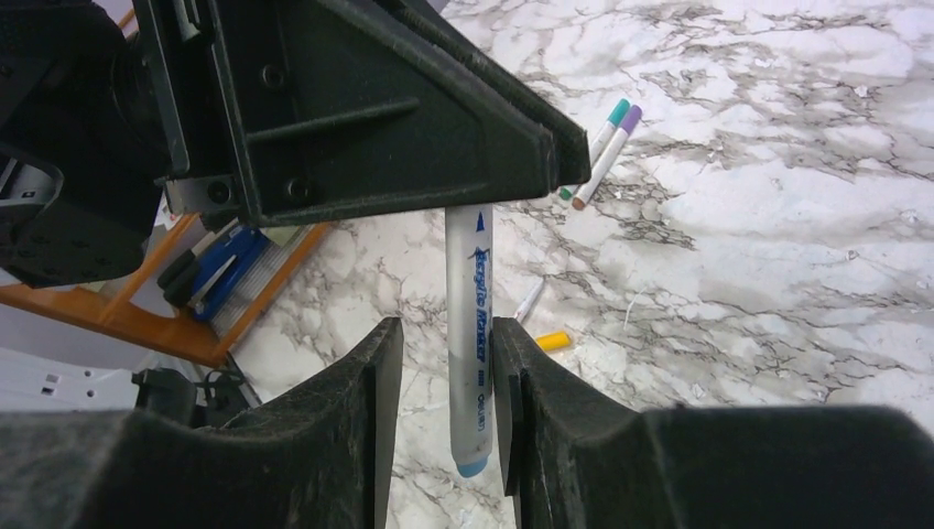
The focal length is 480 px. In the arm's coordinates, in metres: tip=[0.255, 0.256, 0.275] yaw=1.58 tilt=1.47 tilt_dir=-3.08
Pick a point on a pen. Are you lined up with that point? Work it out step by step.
Pen: at (471, 309)
Where the gripper would land if lowered vertically: (628, 466)
Offset right in the image ≈ 0.015 m (measured in the arm's xy plane; from this camera angle, the point appears left of the landing spot)
Offset up in the image ≈ -0.003 m
Image right, in the arm's axes = (cos(yaw), sin(yaw)) = (cos(1.58), sin(1.58)) = (-0.009, 1.000)
Image up, in the arm's axes = (-sin(yaw), cos(yaw)) = (-1.000, -0.009)
Move = offset right × image right + offset up × image up = 0.015 × (-0.009, 1.000) + (-0.003) × (-1.000, -0.009) = (0.003, 0.015) m
Goal = tip + move = (0.255, 0.256) + (0.003, 0.015) = (0.258, 0.271) m
Distance to move = √(0.003² + 0.015²) = 0.015 m
Lined up (within 0.02 m)? 0.015 < 0.02, so yes
